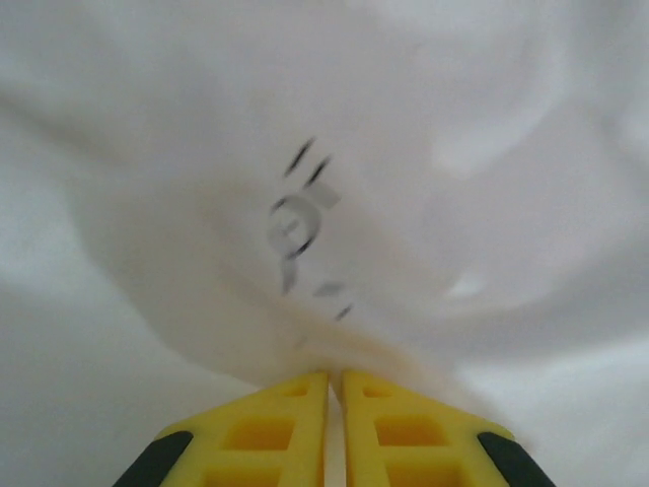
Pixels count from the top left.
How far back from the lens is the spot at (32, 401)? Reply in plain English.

Approximately 8.3 cm.

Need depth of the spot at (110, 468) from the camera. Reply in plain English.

The spot at (110, 468) sits about 8.7 cm away.

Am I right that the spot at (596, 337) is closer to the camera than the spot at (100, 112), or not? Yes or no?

no

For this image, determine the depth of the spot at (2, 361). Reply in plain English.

Roughly 8.2 cm.

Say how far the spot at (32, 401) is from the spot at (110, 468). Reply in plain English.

They're about 2.2 cm apart.

